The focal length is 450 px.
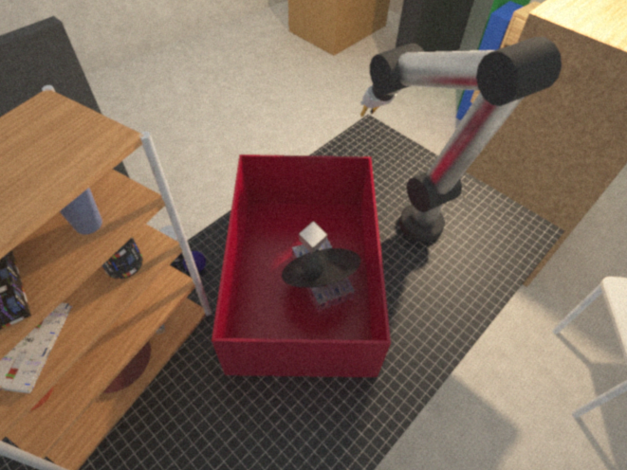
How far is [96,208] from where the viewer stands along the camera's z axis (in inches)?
31.97

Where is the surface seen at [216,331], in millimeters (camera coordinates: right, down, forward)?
(-220, 219, 1018)

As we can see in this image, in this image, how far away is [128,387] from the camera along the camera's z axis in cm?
113.8

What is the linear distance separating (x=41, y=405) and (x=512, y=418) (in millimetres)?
1747

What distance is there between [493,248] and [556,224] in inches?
26.69

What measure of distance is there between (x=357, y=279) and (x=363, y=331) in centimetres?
17.0

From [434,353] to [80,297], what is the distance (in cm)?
88.8

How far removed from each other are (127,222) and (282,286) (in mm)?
580

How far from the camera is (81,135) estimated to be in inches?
29.59

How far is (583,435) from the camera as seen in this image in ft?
6.092

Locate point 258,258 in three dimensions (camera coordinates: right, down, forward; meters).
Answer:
(-0.171, 0.072, 1.394)

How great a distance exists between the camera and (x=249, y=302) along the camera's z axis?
130.1cm

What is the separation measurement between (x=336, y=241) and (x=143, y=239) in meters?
0.622

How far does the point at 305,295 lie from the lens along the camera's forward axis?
4.330ft

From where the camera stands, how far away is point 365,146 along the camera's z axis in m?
1.714

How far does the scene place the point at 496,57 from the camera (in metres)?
0.888

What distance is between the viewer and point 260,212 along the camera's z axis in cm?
150.3

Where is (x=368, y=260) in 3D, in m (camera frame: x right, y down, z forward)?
(0.164, 0.075, 1.334)
